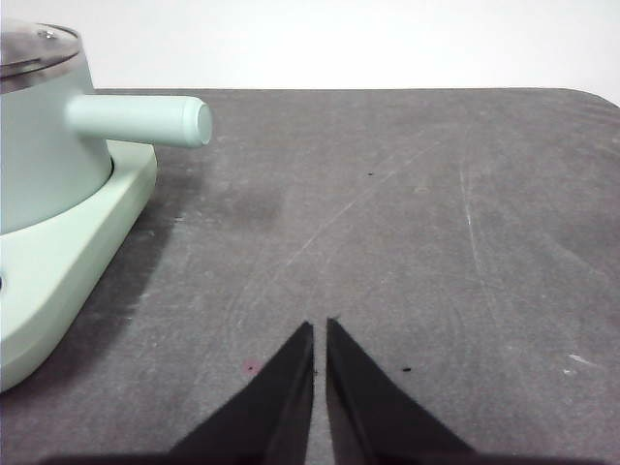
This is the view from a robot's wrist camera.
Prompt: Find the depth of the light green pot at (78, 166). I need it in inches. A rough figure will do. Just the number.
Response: 11

